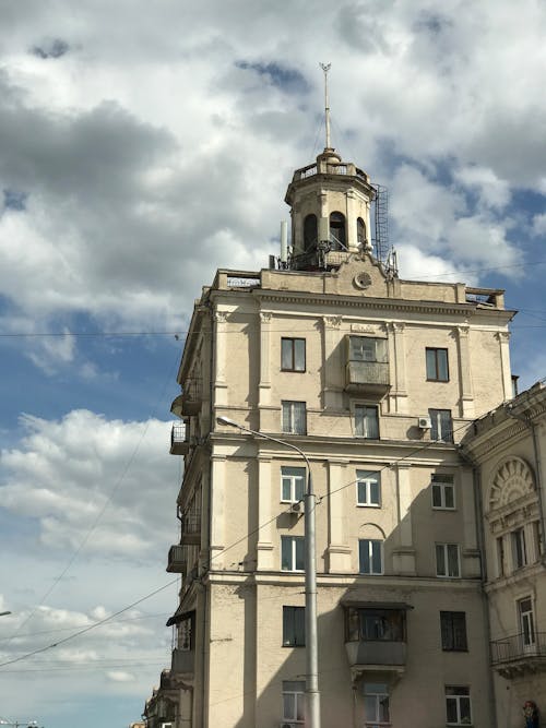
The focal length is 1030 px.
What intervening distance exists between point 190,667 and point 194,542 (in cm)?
587

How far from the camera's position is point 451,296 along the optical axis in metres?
51.4

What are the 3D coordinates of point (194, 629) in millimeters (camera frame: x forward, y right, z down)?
(45844, -3486, 11849)

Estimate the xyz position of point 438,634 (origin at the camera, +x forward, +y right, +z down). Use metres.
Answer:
(45.47, 7.33, 11.99)

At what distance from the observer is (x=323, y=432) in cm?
4791

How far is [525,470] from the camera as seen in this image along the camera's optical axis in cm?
4300

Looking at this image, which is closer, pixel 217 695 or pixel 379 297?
pixel 217 695

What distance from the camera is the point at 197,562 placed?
158ft

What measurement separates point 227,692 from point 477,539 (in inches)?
524

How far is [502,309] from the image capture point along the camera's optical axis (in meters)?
52.0

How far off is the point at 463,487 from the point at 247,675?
1326 cm

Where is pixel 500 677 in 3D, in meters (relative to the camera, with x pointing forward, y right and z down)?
(44.34, 9.83, 13.54)

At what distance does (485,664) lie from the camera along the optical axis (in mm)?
45312

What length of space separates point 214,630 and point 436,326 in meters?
18.3

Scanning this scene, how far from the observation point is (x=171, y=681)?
49.5 meters

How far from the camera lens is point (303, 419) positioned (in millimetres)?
48062

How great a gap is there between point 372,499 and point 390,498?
824mm

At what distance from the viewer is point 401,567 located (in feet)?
152

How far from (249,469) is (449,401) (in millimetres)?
10456
